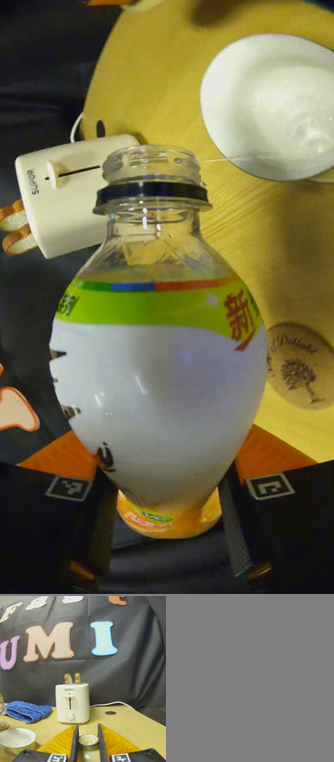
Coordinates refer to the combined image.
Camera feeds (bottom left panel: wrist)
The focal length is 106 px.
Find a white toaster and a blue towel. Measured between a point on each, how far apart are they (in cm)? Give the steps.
White toaster: pixel (72, 703), depth ≈ 42.0 cm
Blue towel: pixel (27, 711), depth ≈ 43.0 cm
Difference across the image ≈ 23.8 cm
Depth difference = 43.0 − 42.0 = 1.0 cm
Total distance = √(difference across the image² + depth difference²) = √(23.8² + 1.0²) = 23.8 cm
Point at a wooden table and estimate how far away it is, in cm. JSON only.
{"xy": [142, 733], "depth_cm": 29.1}
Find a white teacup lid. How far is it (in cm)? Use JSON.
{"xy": [88, 751], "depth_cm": 9.8}
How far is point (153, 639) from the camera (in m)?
0.622
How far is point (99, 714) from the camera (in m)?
0.556
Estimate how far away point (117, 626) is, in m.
0.678
